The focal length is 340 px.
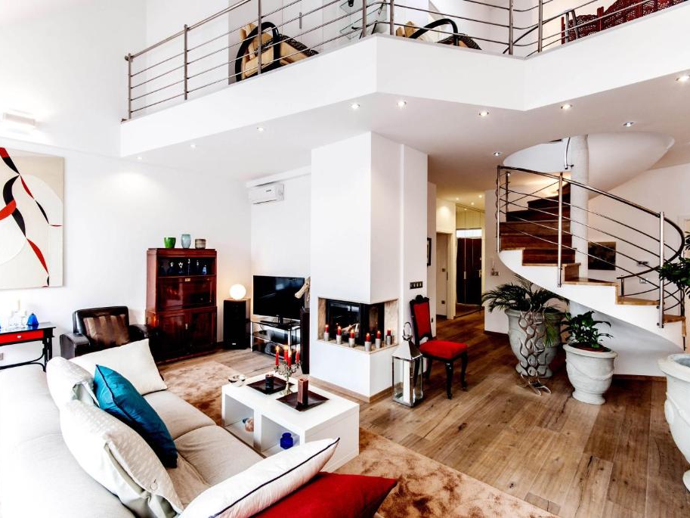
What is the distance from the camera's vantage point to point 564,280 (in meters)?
3.71

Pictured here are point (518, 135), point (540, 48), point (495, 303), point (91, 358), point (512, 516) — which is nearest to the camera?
point (512, 516)

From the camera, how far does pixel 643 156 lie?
4.10m

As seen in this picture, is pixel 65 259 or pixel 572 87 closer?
pixel 572 87

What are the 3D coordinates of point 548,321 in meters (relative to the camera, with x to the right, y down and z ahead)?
(2.39, 0.72, 3.96)

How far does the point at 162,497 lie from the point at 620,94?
13.1 ft

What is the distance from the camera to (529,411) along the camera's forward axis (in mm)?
3318

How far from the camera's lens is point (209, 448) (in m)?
1.94

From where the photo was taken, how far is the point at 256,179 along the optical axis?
19.5ft

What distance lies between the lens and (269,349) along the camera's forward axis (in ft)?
17.0

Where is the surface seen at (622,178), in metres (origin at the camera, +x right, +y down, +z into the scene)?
(3.85, -1.11, 4.67)

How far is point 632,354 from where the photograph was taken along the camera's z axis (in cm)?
408

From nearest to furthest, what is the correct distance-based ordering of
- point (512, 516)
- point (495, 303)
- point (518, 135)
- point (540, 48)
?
point (512, 516) → point (540, 48) → point (518, 135) → point (495, 303)

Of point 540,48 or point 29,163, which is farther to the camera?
point 29,163

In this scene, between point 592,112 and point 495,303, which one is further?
point 495,303

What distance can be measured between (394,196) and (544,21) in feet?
6.74

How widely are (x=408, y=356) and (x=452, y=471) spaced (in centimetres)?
113

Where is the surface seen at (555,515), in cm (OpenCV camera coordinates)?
(125, 152, 200)

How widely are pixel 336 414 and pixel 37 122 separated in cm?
479

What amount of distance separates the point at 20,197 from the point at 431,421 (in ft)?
16.9

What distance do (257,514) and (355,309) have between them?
2.93 metres

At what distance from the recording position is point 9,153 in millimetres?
3908

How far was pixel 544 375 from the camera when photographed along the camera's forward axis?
4.22 metres
